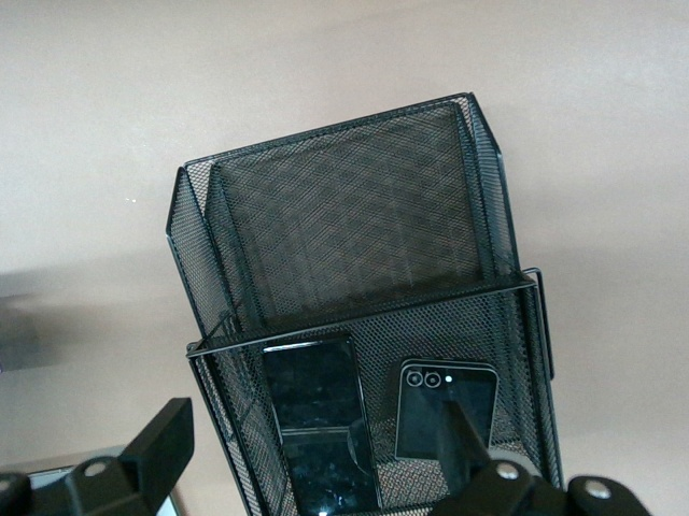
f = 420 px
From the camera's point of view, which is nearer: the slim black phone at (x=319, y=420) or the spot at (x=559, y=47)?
the slim black phone at (x=319, y=420)

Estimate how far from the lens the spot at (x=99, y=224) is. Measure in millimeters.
about 436 mm

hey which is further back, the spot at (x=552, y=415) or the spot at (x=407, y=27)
the spot at (x=407, y=27)

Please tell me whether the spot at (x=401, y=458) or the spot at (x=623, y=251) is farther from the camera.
the spot at (x=623, y=251)

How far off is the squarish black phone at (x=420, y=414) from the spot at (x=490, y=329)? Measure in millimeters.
about 84 mm

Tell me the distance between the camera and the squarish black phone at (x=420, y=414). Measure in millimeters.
about 316 mm

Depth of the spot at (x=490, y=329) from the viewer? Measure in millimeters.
about 315 mm

